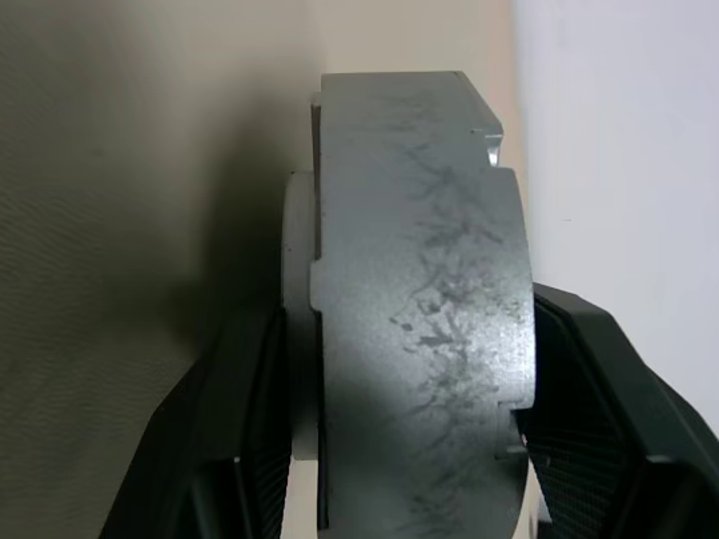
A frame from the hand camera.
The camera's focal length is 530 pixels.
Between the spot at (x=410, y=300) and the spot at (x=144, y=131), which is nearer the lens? The spot at (x=410, y=300)
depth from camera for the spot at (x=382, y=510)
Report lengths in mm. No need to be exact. 74 mm
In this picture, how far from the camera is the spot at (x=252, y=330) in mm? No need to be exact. 74 mm
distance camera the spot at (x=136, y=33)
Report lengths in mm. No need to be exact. 89 mm
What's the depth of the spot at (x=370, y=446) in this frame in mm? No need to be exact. 70 mm
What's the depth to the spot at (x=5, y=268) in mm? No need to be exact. 71 mm
